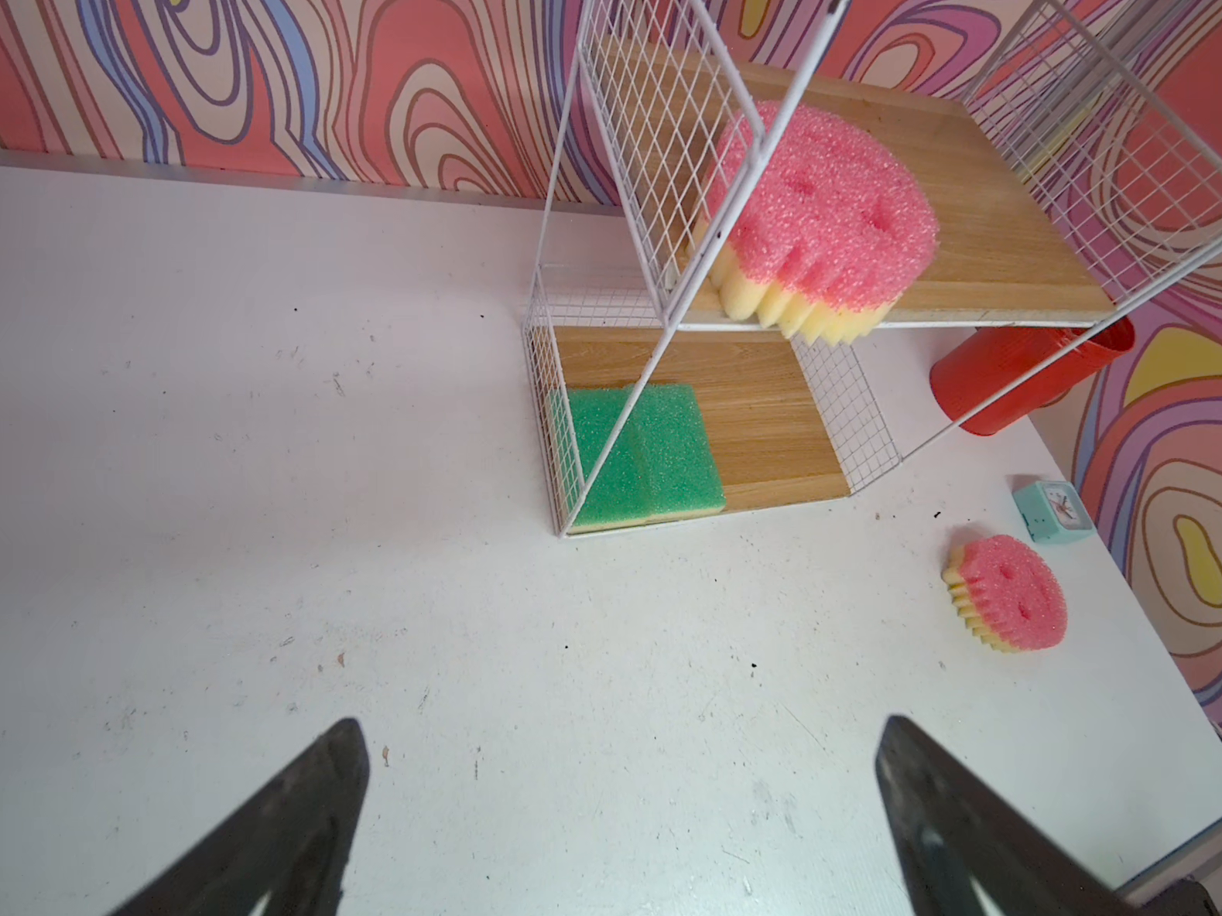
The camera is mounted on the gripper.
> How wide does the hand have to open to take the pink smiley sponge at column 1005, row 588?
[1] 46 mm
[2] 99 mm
[2]
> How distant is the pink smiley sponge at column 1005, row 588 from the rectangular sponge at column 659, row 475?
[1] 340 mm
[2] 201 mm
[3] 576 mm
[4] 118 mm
[1]
